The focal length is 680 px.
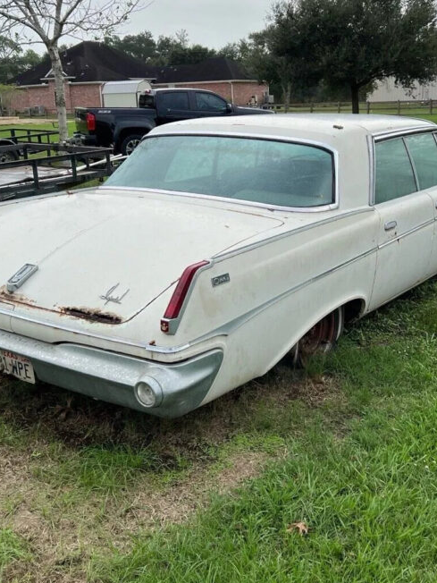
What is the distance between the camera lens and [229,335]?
2907 millimetres

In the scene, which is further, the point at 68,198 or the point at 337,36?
the point at 337,36

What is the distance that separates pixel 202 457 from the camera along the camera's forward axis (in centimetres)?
320

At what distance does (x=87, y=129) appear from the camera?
15.4 metres

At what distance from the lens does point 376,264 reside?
408 centimetres

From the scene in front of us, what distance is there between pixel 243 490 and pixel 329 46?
94.3ft

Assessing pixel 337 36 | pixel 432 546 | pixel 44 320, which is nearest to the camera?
pixel 432 546

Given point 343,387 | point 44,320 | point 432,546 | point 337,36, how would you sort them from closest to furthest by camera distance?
point 432,546, point 44,320, point 343,387, point 337,36

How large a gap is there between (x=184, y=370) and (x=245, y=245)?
69 cm

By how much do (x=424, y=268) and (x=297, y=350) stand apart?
156cm

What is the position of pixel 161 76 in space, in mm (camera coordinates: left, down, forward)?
(4399, -16566, 52288)

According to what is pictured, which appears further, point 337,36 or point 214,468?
point 337,36

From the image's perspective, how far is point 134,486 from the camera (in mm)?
2958

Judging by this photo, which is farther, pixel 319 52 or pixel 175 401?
pixel 319 52

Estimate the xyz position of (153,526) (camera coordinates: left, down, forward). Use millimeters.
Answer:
(259, 934, 2696)

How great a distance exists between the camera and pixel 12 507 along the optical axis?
9.24 ft

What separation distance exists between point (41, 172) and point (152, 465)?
6600 mm

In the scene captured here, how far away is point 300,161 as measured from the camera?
3.96m

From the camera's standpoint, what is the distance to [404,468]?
3.00m

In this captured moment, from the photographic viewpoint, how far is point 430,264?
4930 millimetres

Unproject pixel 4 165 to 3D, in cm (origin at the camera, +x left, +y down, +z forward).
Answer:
(241, -142, 769)

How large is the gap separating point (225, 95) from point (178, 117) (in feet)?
112

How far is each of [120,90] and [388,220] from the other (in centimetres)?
3241
